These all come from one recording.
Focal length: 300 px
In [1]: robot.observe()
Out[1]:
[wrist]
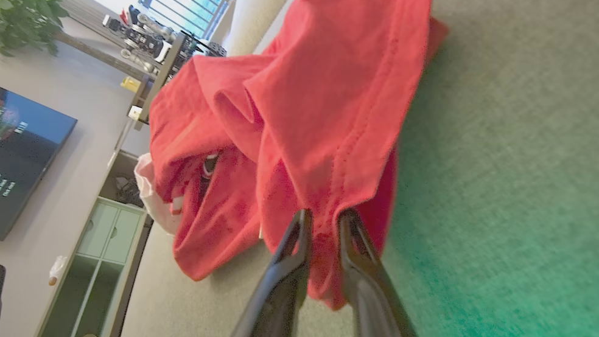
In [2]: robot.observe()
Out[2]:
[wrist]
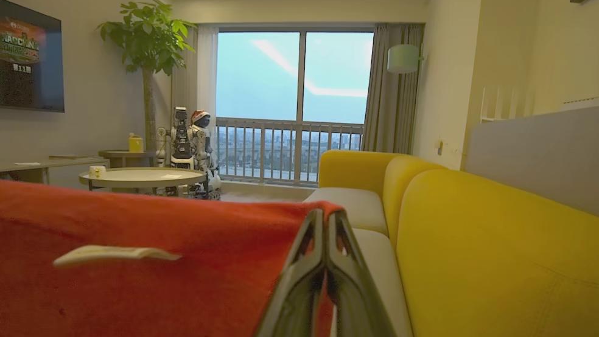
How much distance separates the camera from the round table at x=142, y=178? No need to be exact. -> 2011 mm
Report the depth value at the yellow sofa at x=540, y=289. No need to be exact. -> 315 mm
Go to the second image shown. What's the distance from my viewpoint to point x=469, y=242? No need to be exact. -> 517 mm
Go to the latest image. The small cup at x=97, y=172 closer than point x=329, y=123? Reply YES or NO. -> YES
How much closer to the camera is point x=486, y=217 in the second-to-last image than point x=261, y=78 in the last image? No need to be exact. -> 3908 mm
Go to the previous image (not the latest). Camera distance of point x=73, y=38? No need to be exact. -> 3142 mm
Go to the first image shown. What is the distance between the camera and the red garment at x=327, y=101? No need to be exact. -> 111 mm
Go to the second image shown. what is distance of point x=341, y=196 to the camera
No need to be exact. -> 2091 mm
